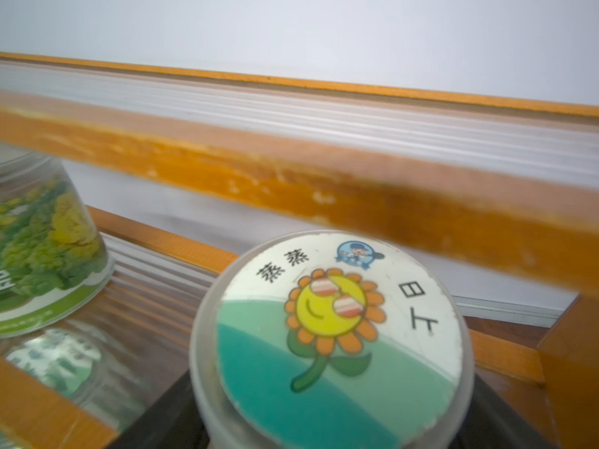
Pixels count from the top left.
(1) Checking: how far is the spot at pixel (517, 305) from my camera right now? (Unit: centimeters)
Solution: The camera sees the spot at pixel (517, 305) at a depth of 33 cm.
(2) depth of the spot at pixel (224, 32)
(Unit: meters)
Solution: The camera is separated from the spot at pixel (224, 32) by 0.27 m.
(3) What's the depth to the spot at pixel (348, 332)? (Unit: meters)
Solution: Relative to the camera, the spot at pixel (348, 332) sits at a depth of 0.07 m.
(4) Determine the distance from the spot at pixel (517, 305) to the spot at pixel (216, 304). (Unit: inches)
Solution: The Euclidean distance from the spot at pixel (517, 305) to the spot at pixel (216, 304) measures 17 in.
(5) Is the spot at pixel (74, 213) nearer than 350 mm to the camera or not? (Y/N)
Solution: Y.
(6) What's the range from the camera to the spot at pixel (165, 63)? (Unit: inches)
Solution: The spot at pixel (165, 63) appears at a camera distance of 12 in.
